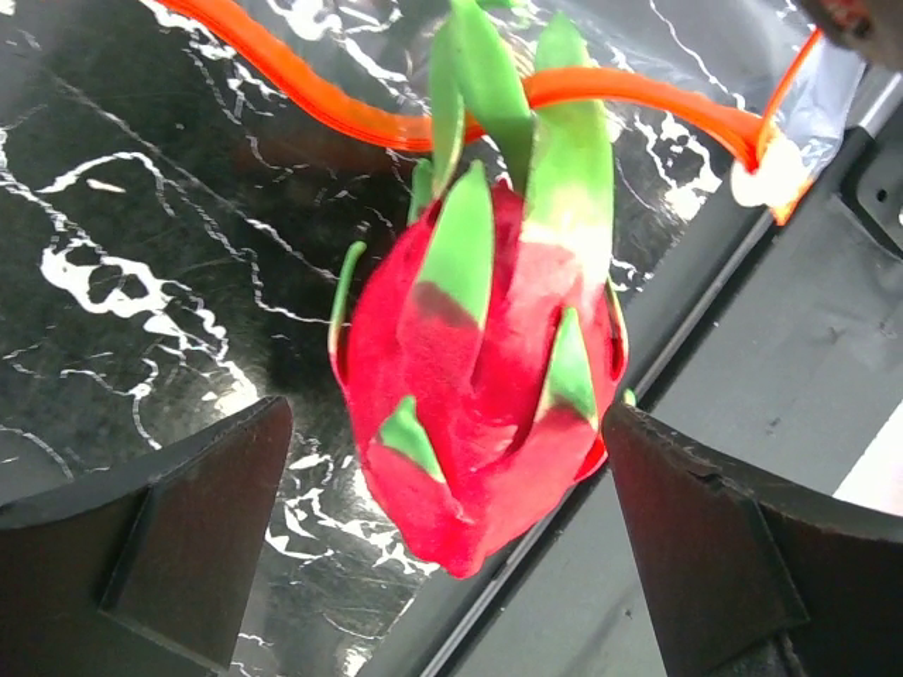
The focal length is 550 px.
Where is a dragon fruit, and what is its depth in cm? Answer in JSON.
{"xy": [481, 356], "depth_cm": 14.9}
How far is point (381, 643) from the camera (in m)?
0.254
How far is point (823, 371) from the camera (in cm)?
27.5
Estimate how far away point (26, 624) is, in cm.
6.2
